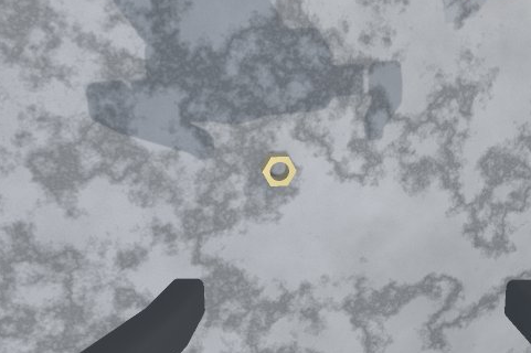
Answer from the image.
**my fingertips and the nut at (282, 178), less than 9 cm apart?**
No.

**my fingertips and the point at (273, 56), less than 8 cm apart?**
No.

